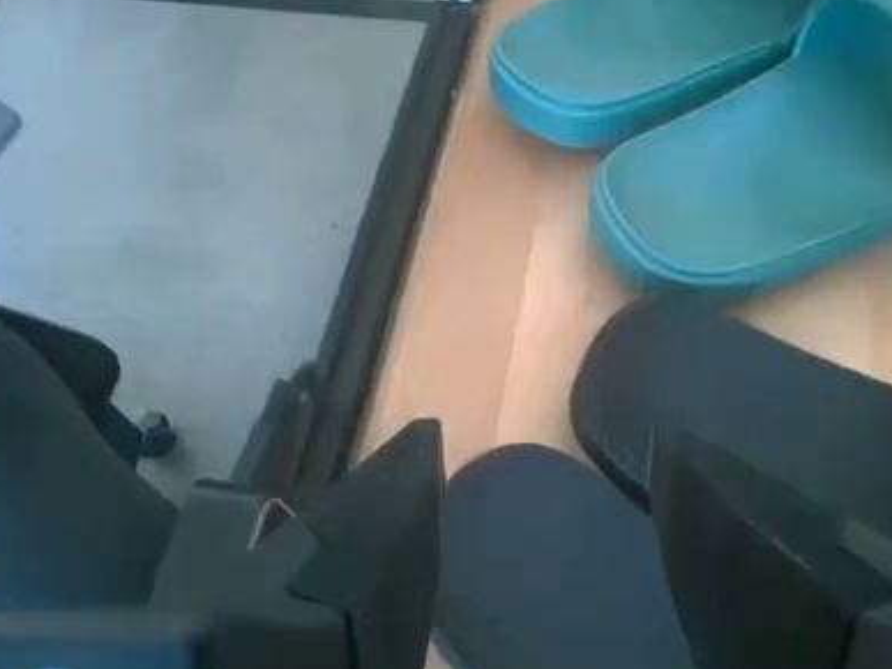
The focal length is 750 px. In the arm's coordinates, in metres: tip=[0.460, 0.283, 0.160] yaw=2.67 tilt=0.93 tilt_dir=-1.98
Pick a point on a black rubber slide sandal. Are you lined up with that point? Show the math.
Black rubber slide sandal: pixel (561, 640)
Going straight down, the gripper lands at: (553, 643)
Error right in the picture ≈ 0.002 m
Error up in the picture ≈ 0.001 m
Picture right, in the arm's axes = (cos(yaw), sin(yaw)) = (cos(2.67), sin(2.67)) = (-0.891, 0.454)
Picture up, in the arm's axes = (-sin(yaw), cos(yaw)) = (-0.454, -0.891)
Move = error right × picture right + error up × picture up = 0.002 × (-0.891, 0.454) + 0.001 × (-0.454, -0.891) = (-0.002, 0.000) m
New position = tip + move = (0.460, 0.283) + (-0.002, 0.000) = (0.458, 0.283) m
Length of the move = √((-0.002)² + 0.000²) = 0.002 m
Lined up (within 0.02 m)? 0.002 < 0.02, so yes
